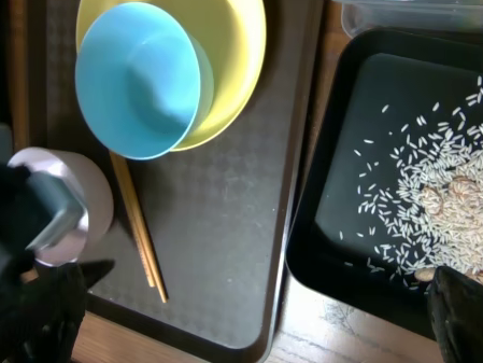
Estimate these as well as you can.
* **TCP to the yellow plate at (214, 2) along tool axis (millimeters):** 243
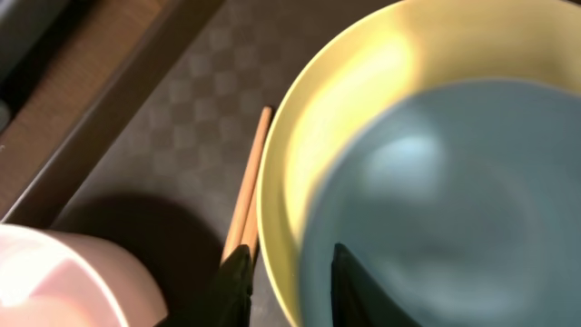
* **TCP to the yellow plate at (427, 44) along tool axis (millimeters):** 68
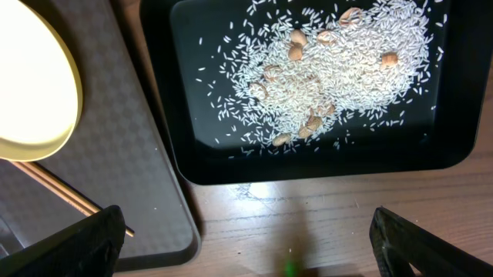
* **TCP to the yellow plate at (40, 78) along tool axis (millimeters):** 203
